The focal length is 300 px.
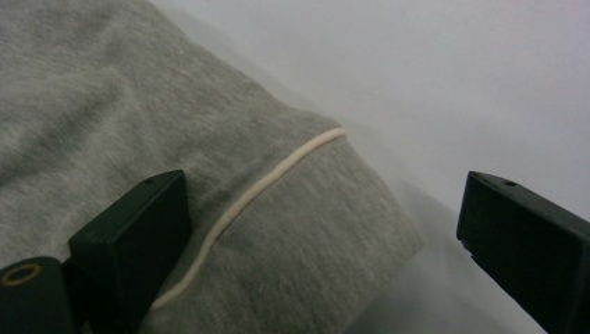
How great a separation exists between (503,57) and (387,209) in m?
0.10

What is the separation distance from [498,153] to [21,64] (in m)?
0.18

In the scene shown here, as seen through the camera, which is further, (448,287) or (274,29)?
(274,29)

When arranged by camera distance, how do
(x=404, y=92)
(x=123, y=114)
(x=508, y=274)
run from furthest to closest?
(x=404, y=92) > (x=123, y=114) > (x=508, y=274)

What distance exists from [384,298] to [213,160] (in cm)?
7.4

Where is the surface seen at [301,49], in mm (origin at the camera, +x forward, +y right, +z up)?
(132, 3, 51)

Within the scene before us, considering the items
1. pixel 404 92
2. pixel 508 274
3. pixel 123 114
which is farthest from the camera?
pixel 404 92

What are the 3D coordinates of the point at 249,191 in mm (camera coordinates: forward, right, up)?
(80, -12, -7)

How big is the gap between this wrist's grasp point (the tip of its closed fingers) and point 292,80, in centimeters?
4.7

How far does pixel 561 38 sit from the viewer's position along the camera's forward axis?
127mm

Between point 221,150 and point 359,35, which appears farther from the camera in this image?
point 359,35

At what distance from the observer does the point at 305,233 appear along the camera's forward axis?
0.07m

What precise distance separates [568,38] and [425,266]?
115mm

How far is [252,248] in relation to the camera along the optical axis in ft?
0.25

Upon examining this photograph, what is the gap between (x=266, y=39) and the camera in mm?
135

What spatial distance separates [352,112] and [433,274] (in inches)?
2.65

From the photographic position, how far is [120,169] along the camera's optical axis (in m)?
0.10

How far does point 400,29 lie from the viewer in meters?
0.13

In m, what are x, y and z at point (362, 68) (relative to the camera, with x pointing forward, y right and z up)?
(0.128, 0.029, 0.041)

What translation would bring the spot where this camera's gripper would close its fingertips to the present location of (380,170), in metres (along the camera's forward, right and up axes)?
(0.004, 0.024, 0.005)

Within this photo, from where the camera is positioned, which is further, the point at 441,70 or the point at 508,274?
the point at 441,70

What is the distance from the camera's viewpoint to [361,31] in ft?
0.44

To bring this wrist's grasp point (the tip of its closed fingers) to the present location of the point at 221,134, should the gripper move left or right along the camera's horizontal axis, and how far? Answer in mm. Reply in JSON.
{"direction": "left", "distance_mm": 31}

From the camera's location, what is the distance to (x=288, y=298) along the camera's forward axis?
72 millimetres

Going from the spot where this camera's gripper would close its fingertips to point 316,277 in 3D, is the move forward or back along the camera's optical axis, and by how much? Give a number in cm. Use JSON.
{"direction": "back", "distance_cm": 4.1}

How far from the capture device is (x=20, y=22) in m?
0.11

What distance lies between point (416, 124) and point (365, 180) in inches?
2.11
